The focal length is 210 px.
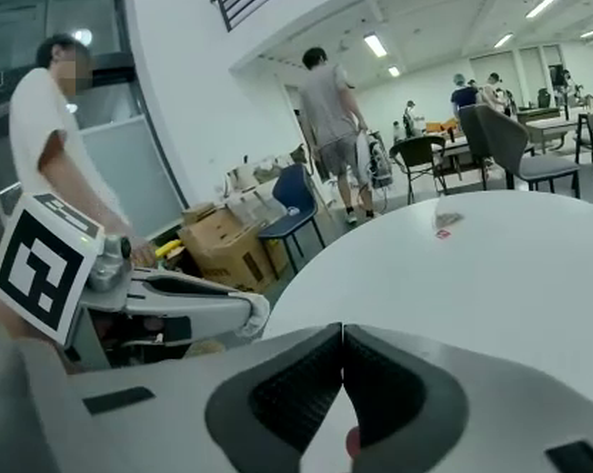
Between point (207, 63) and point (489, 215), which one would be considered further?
point (207, 63)

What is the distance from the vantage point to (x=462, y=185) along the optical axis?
1.874 m

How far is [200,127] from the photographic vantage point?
2.298 metres

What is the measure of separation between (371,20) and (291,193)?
3351 millimetres

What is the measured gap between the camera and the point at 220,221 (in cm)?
207.3

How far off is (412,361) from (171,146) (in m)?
2.634

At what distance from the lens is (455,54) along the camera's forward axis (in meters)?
3.398

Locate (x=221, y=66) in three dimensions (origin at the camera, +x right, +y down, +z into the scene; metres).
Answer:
(-1.149, -2.303, 2.471)

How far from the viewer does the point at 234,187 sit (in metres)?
2.108

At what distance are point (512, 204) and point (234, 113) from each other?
3.182 m

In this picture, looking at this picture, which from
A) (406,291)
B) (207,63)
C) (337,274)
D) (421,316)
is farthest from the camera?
(207,63)

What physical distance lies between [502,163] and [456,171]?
1.321 m

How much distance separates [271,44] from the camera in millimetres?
2267

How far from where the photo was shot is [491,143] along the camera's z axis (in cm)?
89.0

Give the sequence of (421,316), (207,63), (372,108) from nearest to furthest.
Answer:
1. (421,316)
2. (207,63)
3. (372,108)

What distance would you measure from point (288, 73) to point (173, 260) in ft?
13.048

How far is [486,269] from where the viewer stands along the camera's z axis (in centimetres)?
19.8

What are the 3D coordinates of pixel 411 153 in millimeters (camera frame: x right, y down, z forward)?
(993, -734, 1618)

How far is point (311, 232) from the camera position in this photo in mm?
2590

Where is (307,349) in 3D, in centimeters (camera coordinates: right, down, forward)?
(0.4, 5.4, 9.8)

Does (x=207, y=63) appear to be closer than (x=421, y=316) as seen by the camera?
No

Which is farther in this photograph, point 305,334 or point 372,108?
point 372,108

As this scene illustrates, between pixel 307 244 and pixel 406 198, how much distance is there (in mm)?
1309
